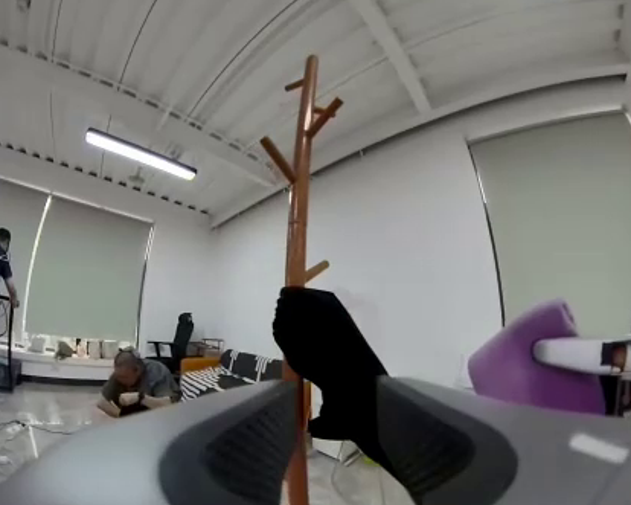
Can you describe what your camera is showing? A wooden coat stand with a black item in front of it rises between the gripper's fingers in a white room with pale window blinds, a ceiling light, a few people and a purple object on the right.
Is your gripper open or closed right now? Partly open, with a gap between the fingers
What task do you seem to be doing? Handling a black item at a coat rack
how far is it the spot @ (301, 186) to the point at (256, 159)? Roughly 2.50 metres in a straight line.
